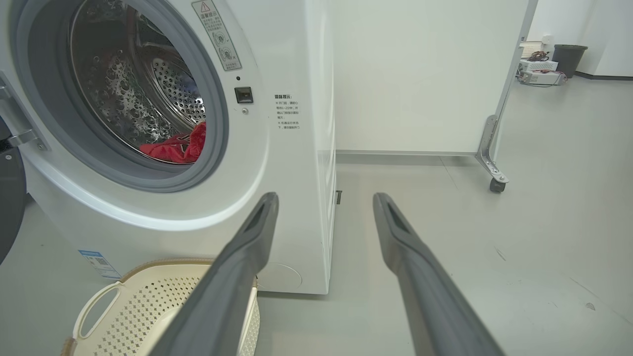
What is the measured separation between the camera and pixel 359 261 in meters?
0.64

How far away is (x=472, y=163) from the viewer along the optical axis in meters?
1.01

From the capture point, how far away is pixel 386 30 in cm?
75.3

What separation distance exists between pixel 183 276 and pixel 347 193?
58.9 centimetres

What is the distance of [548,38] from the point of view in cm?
225.4

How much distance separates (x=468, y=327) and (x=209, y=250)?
0.49 meters

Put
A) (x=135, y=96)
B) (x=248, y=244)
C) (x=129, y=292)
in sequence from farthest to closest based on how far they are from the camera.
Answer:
(x=135, y=96) > (x=129, y=292) > (x=248, y=244)

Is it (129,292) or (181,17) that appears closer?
(181,17)

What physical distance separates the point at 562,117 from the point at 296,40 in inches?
76.16

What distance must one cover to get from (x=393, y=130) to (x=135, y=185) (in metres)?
0.83

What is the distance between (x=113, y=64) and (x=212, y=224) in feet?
1.65

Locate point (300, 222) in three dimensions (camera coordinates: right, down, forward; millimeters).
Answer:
(-27, 47, 415)

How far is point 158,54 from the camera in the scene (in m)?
0.63

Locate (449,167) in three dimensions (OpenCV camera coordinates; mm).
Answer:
(556, -114, 997)

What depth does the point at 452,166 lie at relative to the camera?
1.01 meters

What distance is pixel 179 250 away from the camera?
0.48m

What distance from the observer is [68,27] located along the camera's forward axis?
1.129 ft

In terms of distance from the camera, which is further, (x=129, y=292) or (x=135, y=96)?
(x=135, y=96)

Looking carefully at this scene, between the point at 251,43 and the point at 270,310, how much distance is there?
512 mm

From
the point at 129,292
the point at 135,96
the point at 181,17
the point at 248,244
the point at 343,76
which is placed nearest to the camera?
the point at 248,244

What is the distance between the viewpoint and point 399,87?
0.84m

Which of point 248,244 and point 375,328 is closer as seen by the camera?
point 248,244

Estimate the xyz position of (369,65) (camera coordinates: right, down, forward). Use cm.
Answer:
(18.1, -44.3, 81.4)
